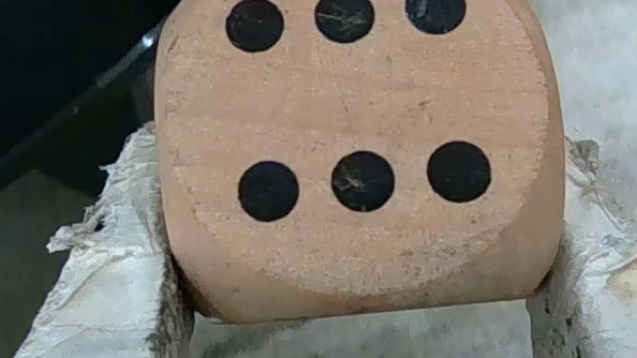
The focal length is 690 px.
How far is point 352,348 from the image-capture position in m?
0.715

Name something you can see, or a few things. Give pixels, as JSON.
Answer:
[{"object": "beige die", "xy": [355, 125]}]

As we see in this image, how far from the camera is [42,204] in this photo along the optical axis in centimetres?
83.3

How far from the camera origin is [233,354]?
0.720m

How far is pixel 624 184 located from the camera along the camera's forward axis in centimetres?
79.1

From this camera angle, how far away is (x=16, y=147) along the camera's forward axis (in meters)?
0.346

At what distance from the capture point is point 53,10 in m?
0.399

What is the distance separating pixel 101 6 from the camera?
0.398 metres

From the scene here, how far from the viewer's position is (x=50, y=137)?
351 mm
